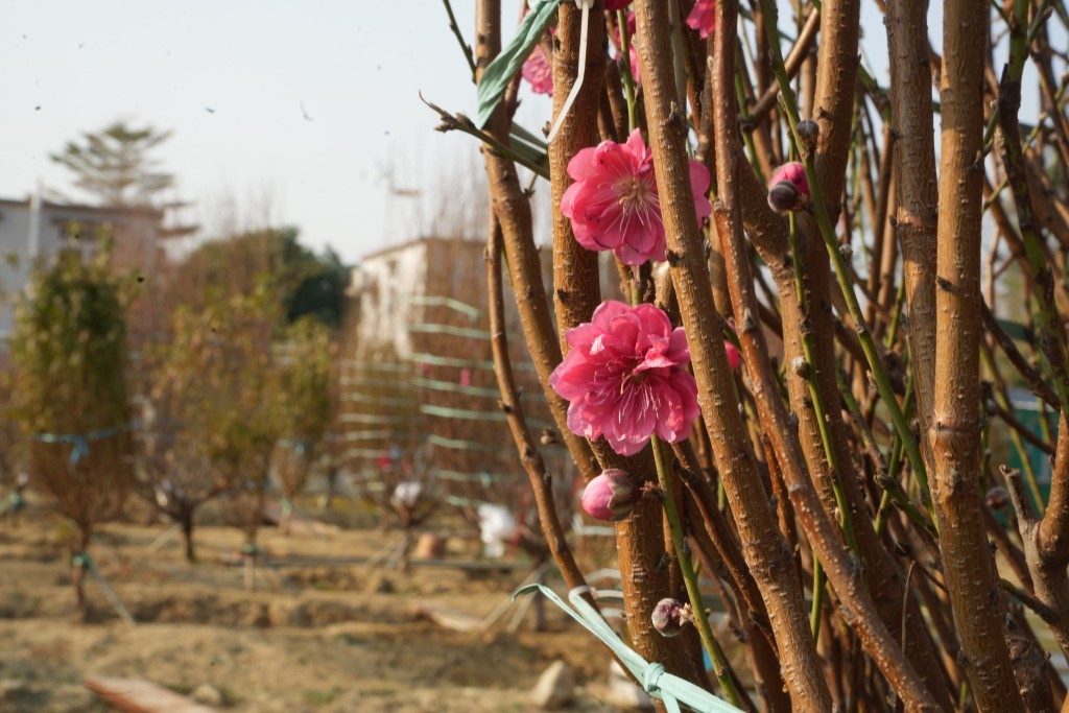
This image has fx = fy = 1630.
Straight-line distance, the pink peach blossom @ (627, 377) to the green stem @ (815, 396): 0.06m.
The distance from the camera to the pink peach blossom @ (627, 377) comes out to 0.46m.
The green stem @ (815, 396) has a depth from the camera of 0.47m.
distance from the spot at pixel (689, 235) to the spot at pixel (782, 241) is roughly 0.03m
